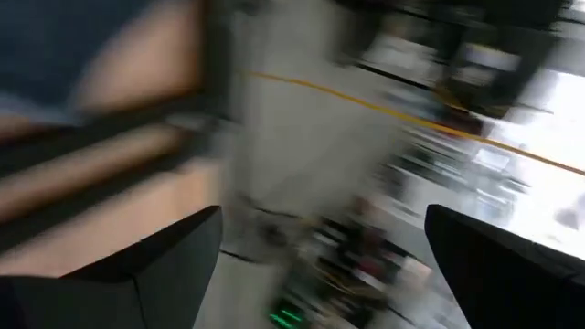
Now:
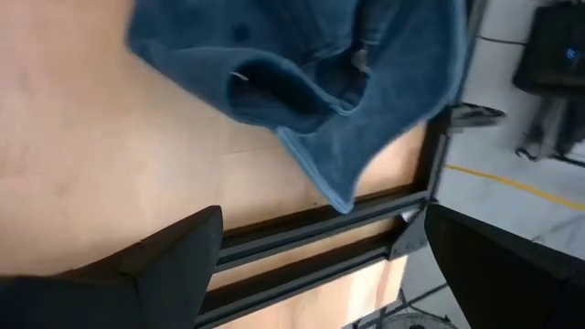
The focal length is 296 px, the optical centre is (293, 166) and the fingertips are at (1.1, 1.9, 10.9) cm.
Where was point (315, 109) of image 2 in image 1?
out of view
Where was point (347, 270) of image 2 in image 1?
[121, 193]
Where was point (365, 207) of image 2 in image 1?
[118, 119]
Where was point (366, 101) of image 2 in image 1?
out of view
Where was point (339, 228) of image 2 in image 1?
[82, 147]
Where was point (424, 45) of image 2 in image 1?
out of view
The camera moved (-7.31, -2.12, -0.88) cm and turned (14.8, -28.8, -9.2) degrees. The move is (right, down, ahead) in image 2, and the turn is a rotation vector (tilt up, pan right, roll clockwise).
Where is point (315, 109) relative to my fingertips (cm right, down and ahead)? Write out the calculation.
Same point in image 1: out of view, so can't triangulate
Estimated depth ≈ 17.0 cm
Right of the camera = (x − centre x) × depth / focal length = (315 − 293) × 17.0 / 296 = 1.3 cm
Down from the camera = (y − centre y) × depth / focal length = (109 − 166) × 17.0 / 296 = -3.3 cm
From the fingertips = (right, down, depth) − fingertips = (1.3, -3.3, 17.0) − (1.1, 1.9, 10.9) = (0.2, -5.2, 6.1) cm
Between the fingers? no
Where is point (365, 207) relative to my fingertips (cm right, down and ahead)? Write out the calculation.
Same point in image 1: (118, 119)
Lens distortion: small
Without the rotation = (118, 119) rotated by (-14.8, 28.8, 9.2) degrees = (287, 186)
Disparity in x = 287 − 365 = -78 px
Pixels from centre = 287 − 293 = -6 px
Depth = (focal length × move right − pixels from centre × move ahead) / disparity = (296 × (-7.31) − (-6) × (-0.88)) / (-78) = (-2163.76 − 5.28) / (-78) = -2169.04 / (-78) = 27.8 cm
Right of the camera = (x − centre x) × depth / focal length = (365 − 293) × 27.8 / 296 = 6.8 cm
Down from the camera = (y − centre y) × depth / focal length = (207 − 166) × 27.8 / 296 = 3.9 cm
From the fingertips = (right, down, depth) − fingertips = (6.8, 3.9, 27.8) − (1.1, 1.9, 10.9) = (5.7, 2.0, 16.9) cm
Between the fingers? no
